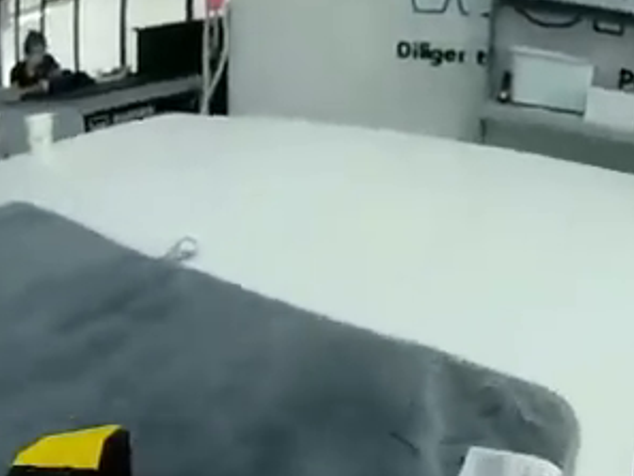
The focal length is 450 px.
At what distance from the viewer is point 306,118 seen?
287.2cm

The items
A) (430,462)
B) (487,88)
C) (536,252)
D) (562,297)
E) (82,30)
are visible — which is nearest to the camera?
(430,462)

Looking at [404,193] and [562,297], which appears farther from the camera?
[404,193]

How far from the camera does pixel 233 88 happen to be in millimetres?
2976

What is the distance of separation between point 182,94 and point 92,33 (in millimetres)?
2529

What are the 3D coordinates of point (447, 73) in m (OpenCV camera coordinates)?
(0.725, -0.941, 2.375)

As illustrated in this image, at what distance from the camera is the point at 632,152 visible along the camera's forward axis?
190.7cm

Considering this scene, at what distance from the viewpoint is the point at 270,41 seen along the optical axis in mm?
2733

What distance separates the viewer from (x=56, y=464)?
0.269 feet

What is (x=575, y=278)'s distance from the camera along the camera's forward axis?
1.199 feet

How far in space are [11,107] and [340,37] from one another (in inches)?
86.08

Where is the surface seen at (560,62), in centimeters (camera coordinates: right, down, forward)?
(108.1, -80.3, 171.8)

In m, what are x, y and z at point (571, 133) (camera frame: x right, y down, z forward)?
(1.314, -0.554, 2.047)

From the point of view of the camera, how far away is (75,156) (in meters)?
0.829

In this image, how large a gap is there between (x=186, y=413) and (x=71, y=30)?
5.792 meters

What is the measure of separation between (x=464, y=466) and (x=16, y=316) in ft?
1.122

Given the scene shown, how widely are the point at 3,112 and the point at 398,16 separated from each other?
8.715ft

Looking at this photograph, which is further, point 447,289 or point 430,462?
point 447,289

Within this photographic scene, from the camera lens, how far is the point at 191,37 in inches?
138.15

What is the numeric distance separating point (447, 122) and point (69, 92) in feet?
7.656

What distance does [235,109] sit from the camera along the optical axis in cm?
303.7

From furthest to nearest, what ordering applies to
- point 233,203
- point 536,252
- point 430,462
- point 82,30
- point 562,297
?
point 82,30, point 233,203, point 536,252, point 562,297, point 430,462

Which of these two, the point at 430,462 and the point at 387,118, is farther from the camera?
the point at 387,118
